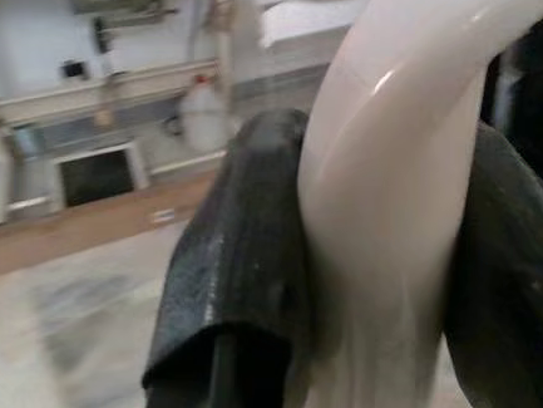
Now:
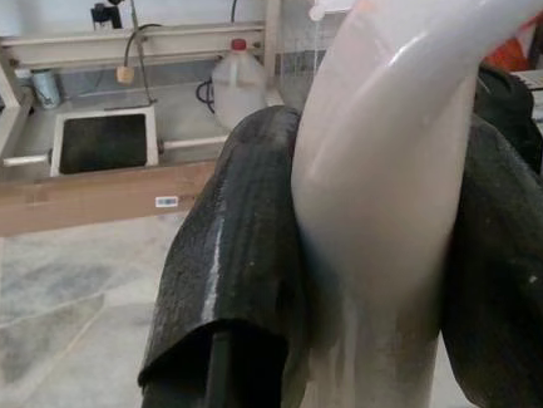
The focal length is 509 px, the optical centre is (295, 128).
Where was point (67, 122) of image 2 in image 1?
[60, 165]
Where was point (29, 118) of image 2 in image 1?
[18, 169]
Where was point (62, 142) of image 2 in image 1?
[61, 181]
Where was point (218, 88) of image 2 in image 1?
[188, 118]
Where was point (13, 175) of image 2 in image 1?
[17, 217]
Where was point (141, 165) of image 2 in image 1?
[133, 190]
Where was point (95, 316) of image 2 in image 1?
[126, 312]
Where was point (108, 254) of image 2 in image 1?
[122, 265]
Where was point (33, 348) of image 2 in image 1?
[79, 344]
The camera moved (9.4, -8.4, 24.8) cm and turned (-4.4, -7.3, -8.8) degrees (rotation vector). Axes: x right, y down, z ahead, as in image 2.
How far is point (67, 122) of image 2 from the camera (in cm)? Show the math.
In image 1: (60, 165)
Lens distortion: small
With the camera's turn undone = (60, 165) rotated by (4.4, 7.3, 8.8) degrees = (135, 95)
Parallax in x = 135 − 67 = 68 px
Pixels from centre = 135 − 295 = -160 px
Depth = (focal length × move right − pixels from centre × move ahead) ÷ parallax = (509 × 9.4 − (-160) × 24.8) ÷ 68 = (4784.6 − (-3968)) ÷ 68 = 8752.6 ÷ 68 = 128.7 cm
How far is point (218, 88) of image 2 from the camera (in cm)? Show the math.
In image 1: (188, 118)
Lens distortion: small
With the camera's turn undone = (188, 118) rotated by (4.4, 7.3, 8.8) degrees = (259, 68)
Parallax in x = 259 − 218 = 41 px
Pixels from centre = 259 − 295 = -36 px
Depth = (focal length × move right − pixels from centre × move ahead) ÷ parallax = (509 × 9.4 − (-36) × 24.8) ÷ 41 = (4784.6 − (-892.8)) ÷ 41 = 5677.4 ÷ 41 = 138.5 cm
